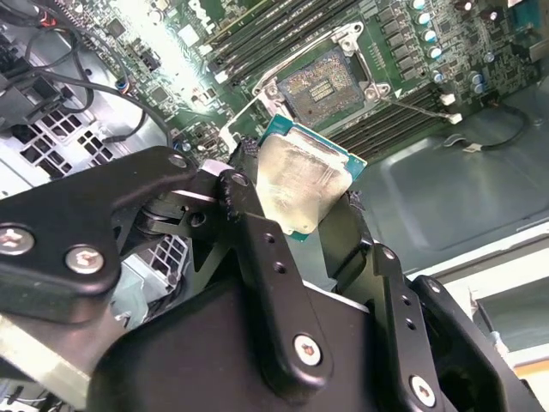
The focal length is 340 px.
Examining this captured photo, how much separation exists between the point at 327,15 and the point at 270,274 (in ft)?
0.810

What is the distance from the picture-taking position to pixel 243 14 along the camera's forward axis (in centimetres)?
25.8

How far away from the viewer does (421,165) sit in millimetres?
301

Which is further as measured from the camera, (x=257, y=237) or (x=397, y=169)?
(x=397, y=169)

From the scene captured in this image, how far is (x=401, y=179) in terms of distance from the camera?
0.302 metres

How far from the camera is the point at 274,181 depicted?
14.2 cm

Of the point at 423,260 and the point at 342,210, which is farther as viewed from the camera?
the point at 423,260

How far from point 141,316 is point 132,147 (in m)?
0.166

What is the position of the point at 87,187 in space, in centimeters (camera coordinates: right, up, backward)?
(-4.2, 0.4, -7.7)

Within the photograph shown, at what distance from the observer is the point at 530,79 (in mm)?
282

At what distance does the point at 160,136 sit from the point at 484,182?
0.284 m

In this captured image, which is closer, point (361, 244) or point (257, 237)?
point (257, 237)

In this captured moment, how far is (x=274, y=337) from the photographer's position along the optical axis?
6.1 centimetres

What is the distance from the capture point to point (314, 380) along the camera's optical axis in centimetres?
5.7

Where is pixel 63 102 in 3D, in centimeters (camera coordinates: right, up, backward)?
(-19.2, 9.3, -30.9)

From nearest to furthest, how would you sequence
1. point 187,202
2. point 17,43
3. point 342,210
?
point 187,202 < point 342,210 < point 17,43

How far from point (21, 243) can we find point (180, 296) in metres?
0.310

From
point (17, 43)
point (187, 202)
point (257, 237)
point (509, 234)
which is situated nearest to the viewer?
point (257, 237)

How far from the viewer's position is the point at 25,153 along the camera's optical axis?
0.833ft

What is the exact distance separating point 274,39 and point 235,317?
0.251 m

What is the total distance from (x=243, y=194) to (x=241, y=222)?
0.020 m

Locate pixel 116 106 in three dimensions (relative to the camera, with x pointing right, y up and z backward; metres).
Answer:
(-0.146, 0.092, -0.316)

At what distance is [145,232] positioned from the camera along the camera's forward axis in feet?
0.343
